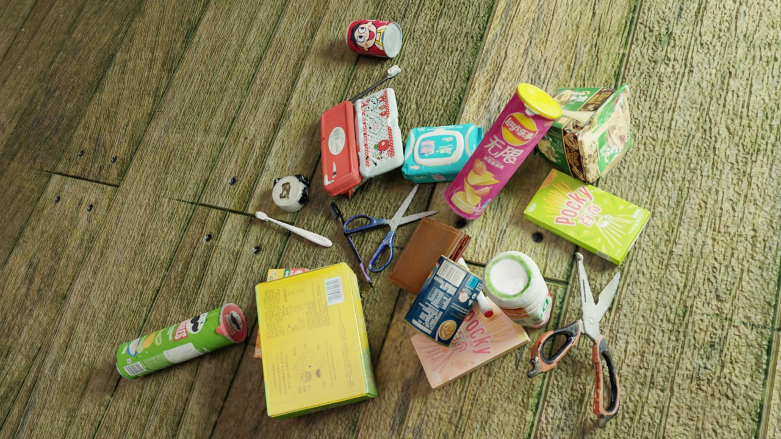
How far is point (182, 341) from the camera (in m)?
0.958
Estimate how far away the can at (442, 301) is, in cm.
79.5
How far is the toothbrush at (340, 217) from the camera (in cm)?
96.9
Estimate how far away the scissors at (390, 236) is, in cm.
94.6
